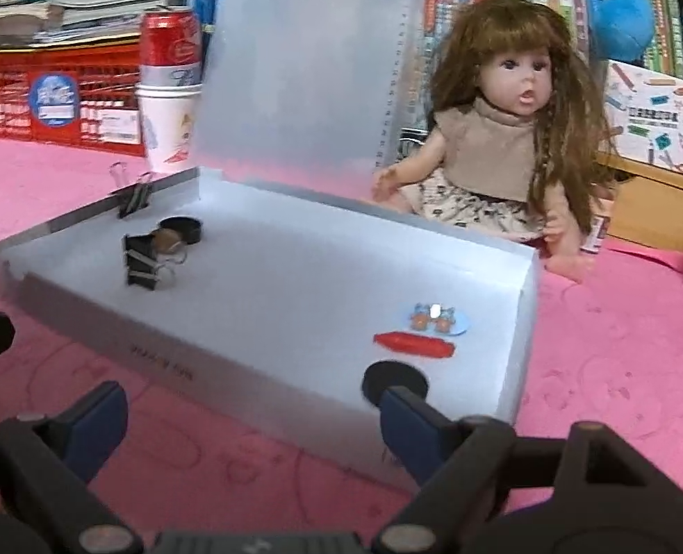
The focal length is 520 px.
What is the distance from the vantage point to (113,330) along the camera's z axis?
23.1 cm

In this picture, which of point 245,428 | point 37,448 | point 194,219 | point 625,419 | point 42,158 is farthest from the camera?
point 42,158

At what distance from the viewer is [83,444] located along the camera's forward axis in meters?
0.09

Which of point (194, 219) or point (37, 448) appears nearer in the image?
point (37, 448)

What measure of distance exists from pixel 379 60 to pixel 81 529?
48.9cm

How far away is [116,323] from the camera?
22.8 cm

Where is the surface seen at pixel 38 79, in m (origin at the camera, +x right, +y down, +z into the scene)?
(-0.419, -0.283, 0.601)

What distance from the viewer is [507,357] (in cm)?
29.3

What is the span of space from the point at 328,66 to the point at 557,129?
0.23 meters

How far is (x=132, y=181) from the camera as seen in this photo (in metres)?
0.51

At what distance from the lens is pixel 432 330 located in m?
0.31

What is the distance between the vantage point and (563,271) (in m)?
0.41

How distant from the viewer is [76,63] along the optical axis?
1.878ft

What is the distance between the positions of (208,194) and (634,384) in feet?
1.23

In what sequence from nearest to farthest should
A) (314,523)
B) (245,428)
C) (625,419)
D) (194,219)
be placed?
1. (314,523)
2. (245,428)
3. (625,419)
4. (194,219)

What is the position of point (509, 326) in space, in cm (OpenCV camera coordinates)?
(11.0, 3.2, 32.3)

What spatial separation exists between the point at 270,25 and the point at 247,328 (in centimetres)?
36.3

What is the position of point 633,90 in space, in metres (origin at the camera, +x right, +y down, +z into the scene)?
(0.307, -0.185, 0.446)

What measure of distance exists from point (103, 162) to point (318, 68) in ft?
0.91

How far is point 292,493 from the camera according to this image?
19.1 centimetres

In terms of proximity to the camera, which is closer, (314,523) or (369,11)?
(314,523)

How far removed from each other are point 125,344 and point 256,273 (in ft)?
0.41

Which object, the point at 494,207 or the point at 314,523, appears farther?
the point at 494,207
